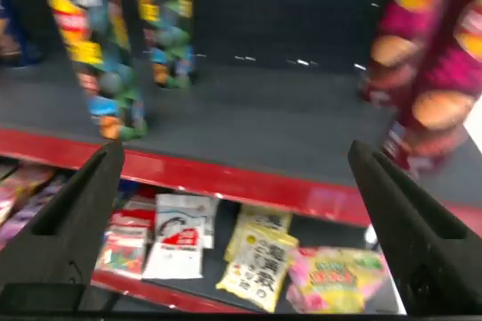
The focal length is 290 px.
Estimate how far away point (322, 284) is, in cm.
55.6
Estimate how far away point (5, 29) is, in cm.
57.6
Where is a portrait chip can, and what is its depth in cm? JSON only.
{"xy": [89, 19], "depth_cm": 27.7}
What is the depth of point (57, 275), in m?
0.07
